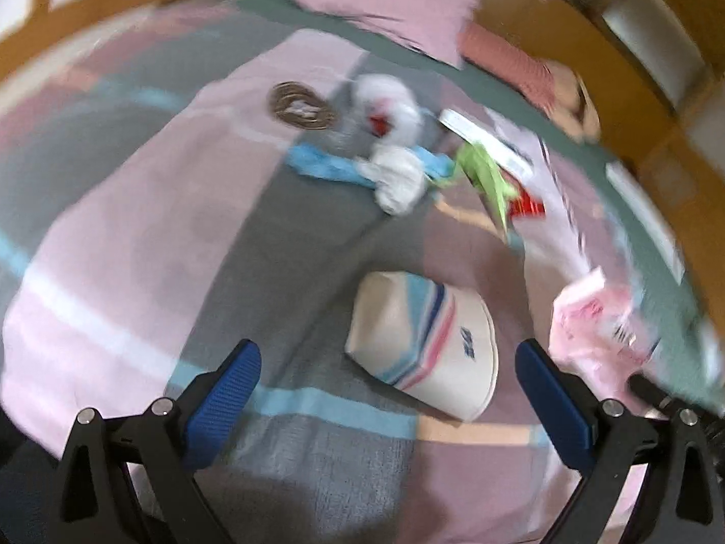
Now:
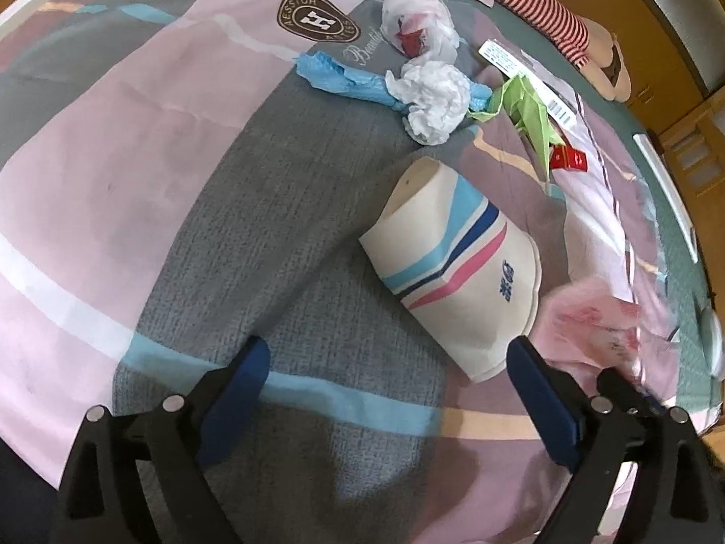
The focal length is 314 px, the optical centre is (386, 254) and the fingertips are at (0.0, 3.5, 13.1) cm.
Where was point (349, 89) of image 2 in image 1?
[329, 174]
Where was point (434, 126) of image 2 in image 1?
[397, 199]
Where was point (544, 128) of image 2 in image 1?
[498, 187]
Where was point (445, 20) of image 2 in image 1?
[407, 101]
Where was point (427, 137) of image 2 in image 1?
[393, 208]
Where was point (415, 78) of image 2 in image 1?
[379, 162]
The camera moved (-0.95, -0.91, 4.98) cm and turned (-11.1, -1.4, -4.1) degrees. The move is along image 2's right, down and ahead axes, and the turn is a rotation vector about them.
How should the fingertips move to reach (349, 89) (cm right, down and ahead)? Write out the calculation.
Same point in image 1: (329, 174)
Lens distortion: too large to triangulate
Depth ≈ 17.8 cm
Right of the camera ≈ -2.4 cm
Down from the camera ≈ -10.4 cm
From the fingertips = (right, down, depth) - fingertips = (-2.4, -10.4, 17.8) - (0.0, 3.5, 13.1) = (-2.4, -13.9, 4.7) cm
Between the fingers? no
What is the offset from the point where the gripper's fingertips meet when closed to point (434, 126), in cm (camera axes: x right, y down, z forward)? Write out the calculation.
Same point in image 1: (397, 199)
Lens distortion: too large to triangulate
Depth ≈ 17.5 cm
Right of the camera ≈ 2.9 cm
Down from the camera ≈ -7.7 cm
From the fingertips = (right, down, depth) - fingertips = (2.9, -7.7, 17.5) - (0.0, 3.5, 13.1) = (2.9, -11.2, 4.4) cm
Between the fingers? no
